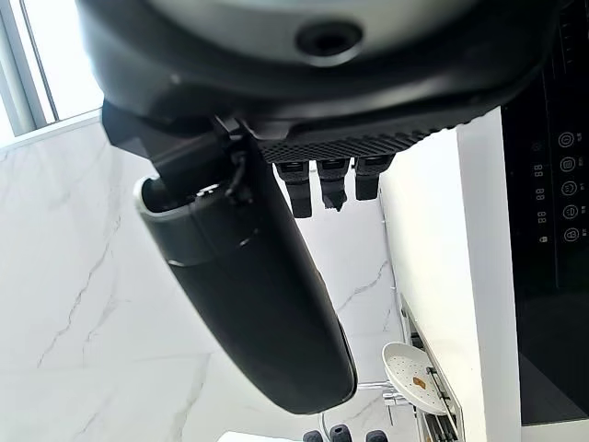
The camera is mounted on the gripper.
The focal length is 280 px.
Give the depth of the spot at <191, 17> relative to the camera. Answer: 3.9 cm.
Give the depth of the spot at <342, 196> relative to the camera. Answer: 17.8 cm.
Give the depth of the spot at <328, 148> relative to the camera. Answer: 8.0 cm.
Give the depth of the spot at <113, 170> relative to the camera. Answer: 84.0 cm.
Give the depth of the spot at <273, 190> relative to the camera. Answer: 6.8 cm.
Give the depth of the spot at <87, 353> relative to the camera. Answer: 94.8 cm.
